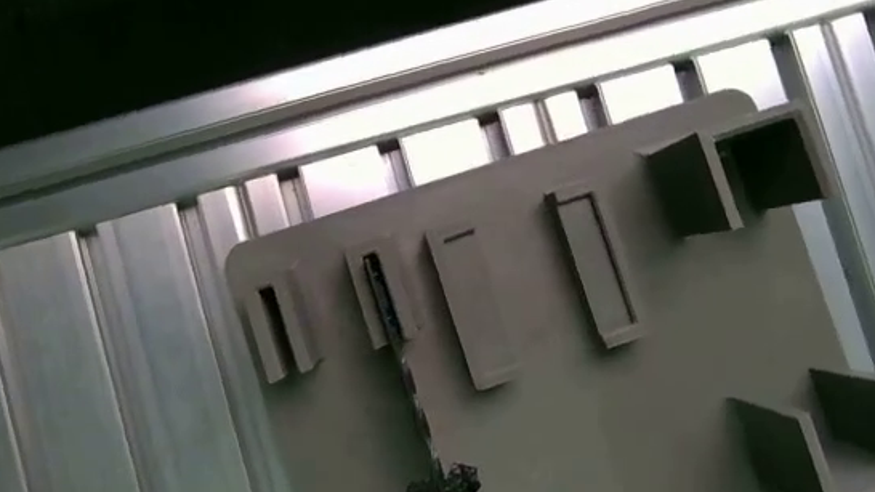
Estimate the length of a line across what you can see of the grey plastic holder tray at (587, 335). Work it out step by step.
Actual span ≈ 20.7 cm
Edges: (277, 433), (829, 317)
Apparent span = √((829 − 277)² + (433 − 317)²) = 564 px
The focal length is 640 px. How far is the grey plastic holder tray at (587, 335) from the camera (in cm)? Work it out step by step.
Depth = focal length × actual span / apparent span = 640 × 20.7 / 564 = 23.5 cm
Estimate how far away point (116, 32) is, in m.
1.017
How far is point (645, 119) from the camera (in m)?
0.236
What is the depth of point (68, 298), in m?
0.233
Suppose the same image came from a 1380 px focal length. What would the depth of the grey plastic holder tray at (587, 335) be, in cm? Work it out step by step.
Depth = focal length × actual span / apparent span = 1380 × 20.7 / 564 = 50.6 cm
